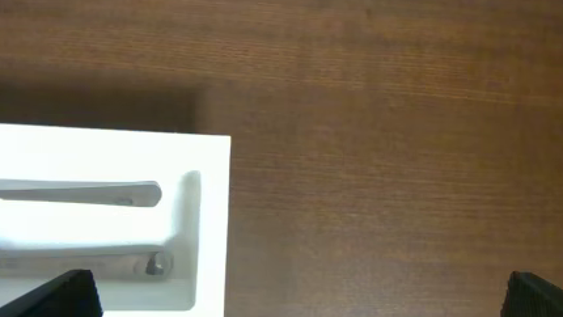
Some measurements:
With the spot at pixel column 119, row 176 set to zero depth, the spot at pixel column 487, row 15 sits at 5.8 centimetres.
